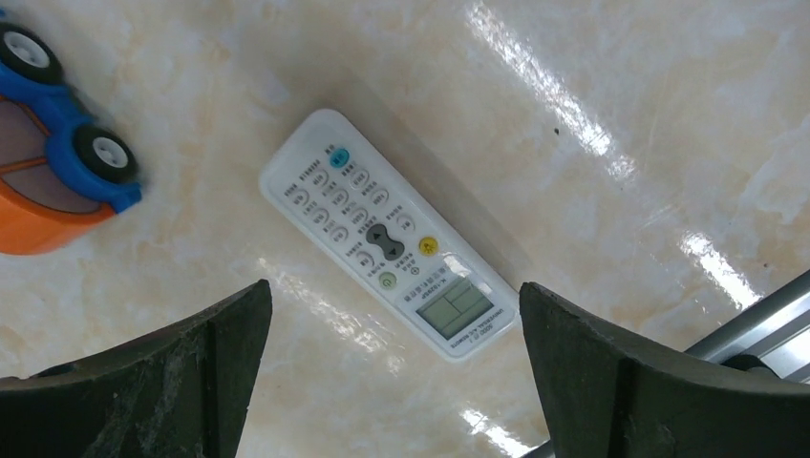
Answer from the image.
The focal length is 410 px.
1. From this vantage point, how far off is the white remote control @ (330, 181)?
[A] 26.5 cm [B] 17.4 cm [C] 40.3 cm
B
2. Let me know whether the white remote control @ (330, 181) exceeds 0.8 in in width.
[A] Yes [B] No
A
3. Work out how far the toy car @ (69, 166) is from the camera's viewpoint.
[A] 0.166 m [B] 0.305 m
A
